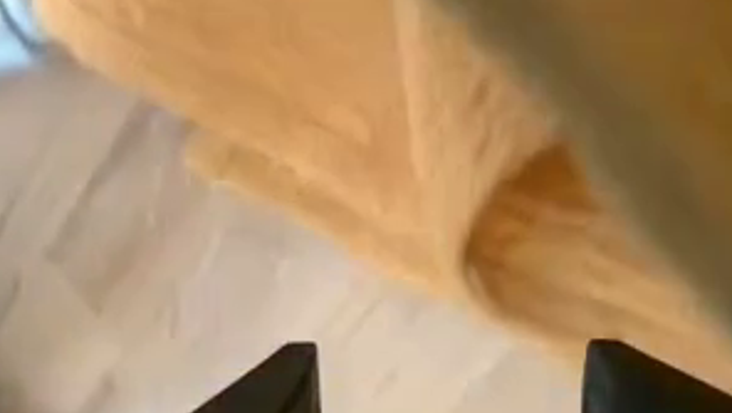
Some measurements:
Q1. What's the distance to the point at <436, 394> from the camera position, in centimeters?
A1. 22.0 centimeters

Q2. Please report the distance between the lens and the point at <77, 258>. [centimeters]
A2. 26.7 centimeters

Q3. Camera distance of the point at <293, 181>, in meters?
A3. 0.226 meters

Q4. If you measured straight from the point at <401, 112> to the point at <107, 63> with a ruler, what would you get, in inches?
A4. 3.1 inches

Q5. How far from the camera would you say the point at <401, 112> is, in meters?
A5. 0.211 meters

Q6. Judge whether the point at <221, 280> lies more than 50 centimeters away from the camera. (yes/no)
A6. no

